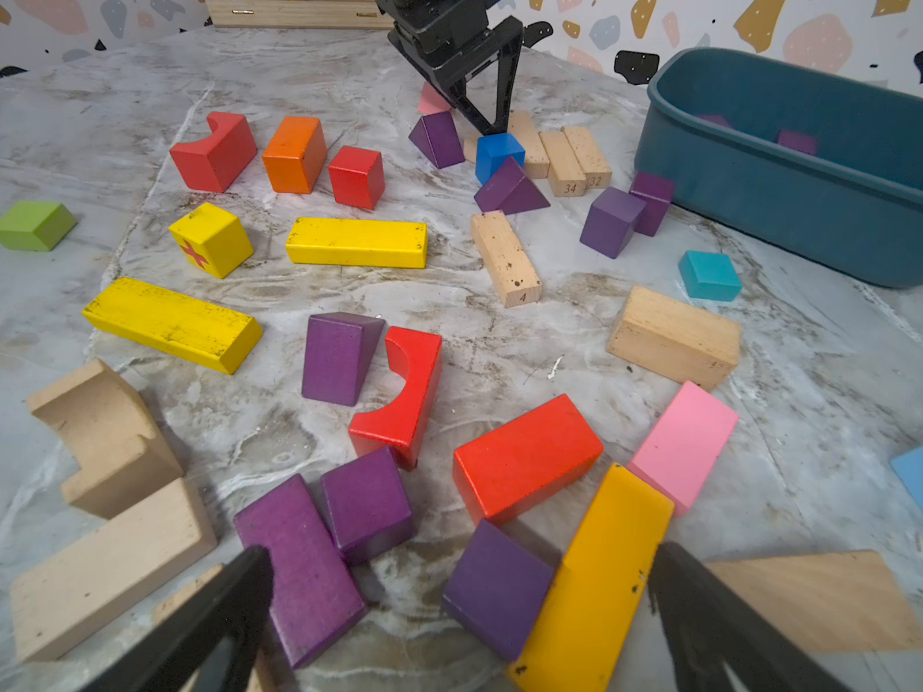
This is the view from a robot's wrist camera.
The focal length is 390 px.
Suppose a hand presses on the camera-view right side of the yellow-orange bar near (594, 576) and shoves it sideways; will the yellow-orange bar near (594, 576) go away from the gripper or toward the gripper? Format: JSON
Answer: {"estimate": "toward the gripper"}
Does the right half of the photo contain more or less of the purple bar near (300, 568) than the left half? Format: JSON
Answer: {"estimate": "less"}
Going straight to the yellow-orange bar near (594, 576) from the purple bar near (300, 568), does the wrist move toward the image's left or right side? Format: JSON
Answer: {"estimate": "right"}
